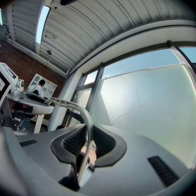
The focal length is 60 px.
Which one is farther, camera-wise: the handle seen at <86, 114> or the spot at pixel <45, 75>?

the spot at pixel <45, 75>

Find the depth of the spot at pixel <121, 46>.

approximately 919 millimeters

Tell me how far into the scene the spot at pixel <117, 145> sits, measured from the camera.

approximately 53 millimeters

Length of the straight line joining the spot at pixel <96, 125> and the handle seen at <86, 114>?

approximately 26 millimeters

